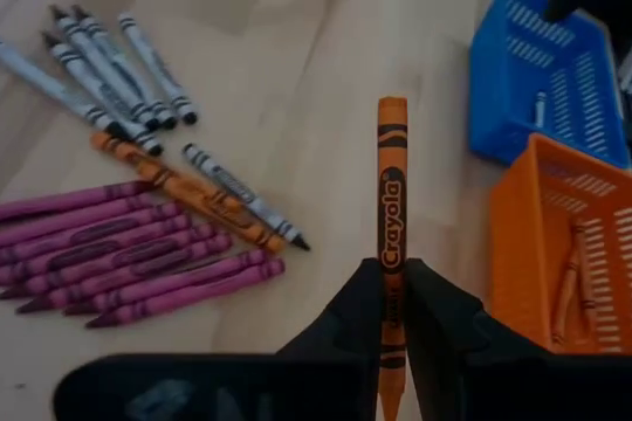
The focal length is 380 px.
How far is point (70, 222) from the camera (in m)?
0.177
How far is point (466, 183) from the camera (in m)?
0.290
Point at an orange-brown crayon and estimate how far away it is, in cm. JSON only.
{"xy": [211, 202], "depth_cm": 20.4}
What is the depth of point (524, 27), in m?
0.340
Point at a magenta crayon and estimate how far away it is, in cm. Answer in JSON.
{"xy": [192, 294], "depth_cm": 18.7}
